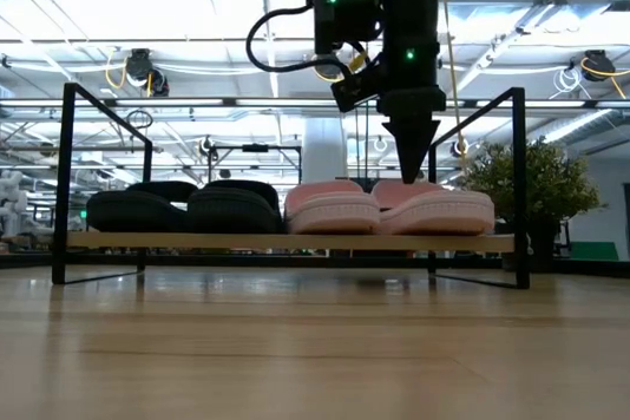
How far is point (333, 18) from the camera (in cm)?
39.2
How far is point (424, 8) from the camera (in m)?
0.383
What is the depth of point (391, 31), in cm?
39.9
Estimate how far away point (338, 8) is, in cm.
38.8
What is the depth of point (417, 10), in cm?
38.2
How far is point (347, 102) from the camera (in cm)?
42.3
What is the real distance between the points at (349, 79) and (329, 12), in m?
0.069
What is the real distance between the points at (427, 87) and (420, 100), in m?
0.012
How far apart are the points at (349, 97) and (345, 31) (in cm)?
6.7
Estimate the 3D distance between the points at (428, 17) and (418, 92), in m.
0.105
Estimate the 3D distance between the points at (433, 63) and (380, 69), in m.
0.054
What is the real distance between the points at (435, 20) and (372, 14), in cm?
6.6
